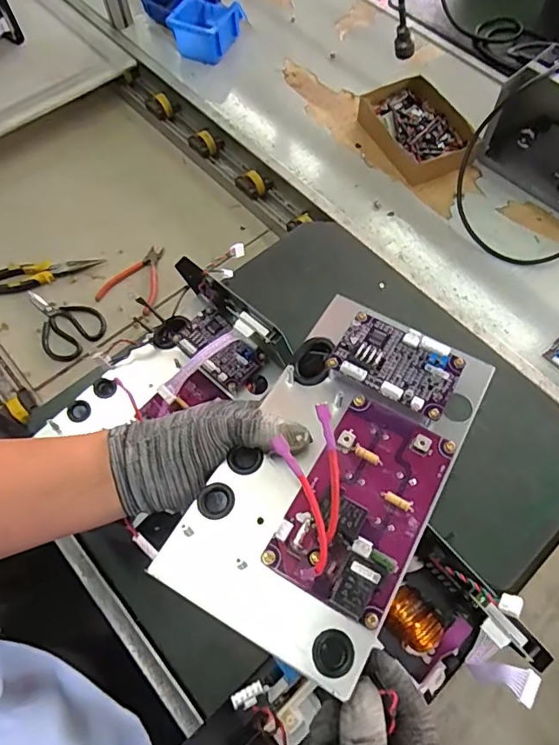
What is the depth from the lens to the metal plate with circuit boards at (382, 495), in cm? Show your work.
Edges: (440, 340), (244, 638)
Physical span across the line of sight: about 24.9 cm
Span in pixels = sqrt((440 - 244)^2 + (638 - 340)^2) = 357 px
Focal length: about 490 px
Depth = focal length * physical span / span in pixels = 490 * 24.9 / 357 = 34.2 cm
